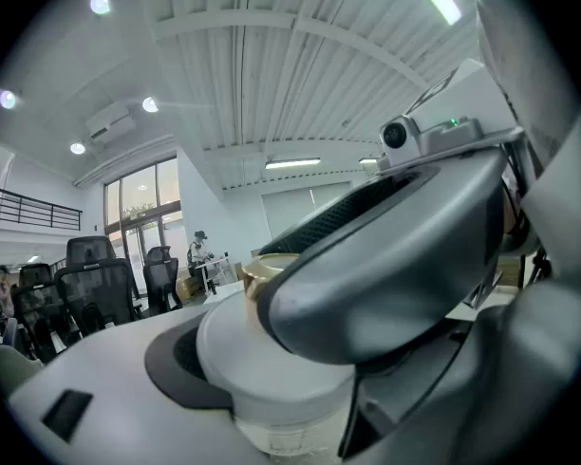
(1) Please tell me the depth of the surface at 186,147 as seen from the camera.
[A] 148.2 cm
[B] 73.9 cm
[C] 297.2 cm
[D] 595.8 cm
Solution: A
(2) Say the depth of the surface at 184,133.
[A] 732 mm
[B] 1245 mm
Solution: B
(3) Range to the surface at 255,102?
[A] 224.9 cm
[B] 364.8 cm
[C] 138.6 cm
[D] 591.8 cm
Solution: C
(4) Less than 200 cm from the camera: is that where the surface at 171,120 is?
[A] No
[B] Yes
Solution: B
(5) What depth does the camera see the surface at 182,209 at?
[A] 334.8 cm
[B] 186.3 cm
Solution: A
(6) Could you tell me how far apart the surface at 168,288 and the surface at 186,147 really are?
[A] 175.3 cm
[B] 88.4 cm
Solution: A
